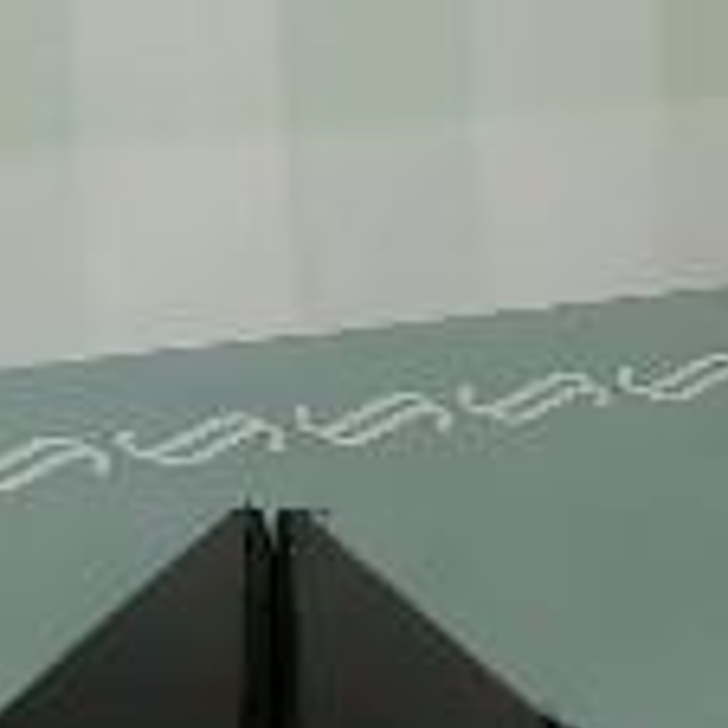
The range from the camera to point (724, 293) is 32.9 centimetres.
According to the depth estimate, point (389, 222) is 30.4 centimetres from the camera.
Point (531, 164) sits 31.1 centimetres from the camera.
